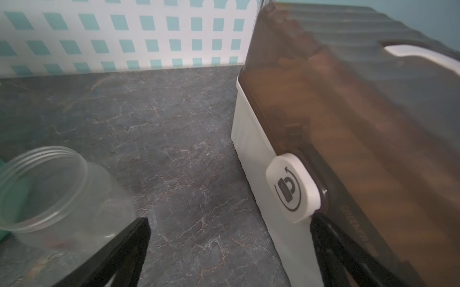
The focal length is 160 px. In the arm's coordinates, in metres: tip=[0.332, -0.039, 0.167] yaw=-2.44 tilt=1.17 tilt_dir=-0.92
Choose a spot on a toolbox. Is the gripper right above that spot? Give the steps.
Toolbox: pixel (348, 124)
Spot straight below the gripper: (212, 260)
Offset right in the image ≈ 0.075 m
Offset up in the image ≈ 0.052 m
Image right, in the arm's axes = (cos(yaw), sin(yaw)) = (cos(-2.44), sin(-2.44)) = (-0.764, -0.645)
Image up, in the arm's axes = (-sin(yaw), cos(yaw)) = (0.645, -0.764)
Move = offset right · image right + offset up · image up = 0.075 · (-0.764, -0.645) + 0.052 · (0.645, -0.764) = (-0.024, -0.088) m
New position = tip + move = (0.332, -0.039) + (-0.024, -0.088) = (0.308, -0.127) m
Distance to move = √((-0.024)² + (-0.088)²) = 0.091 m
Lined up (within 0.02 m)? 0.091 ≥ 0.02, so no
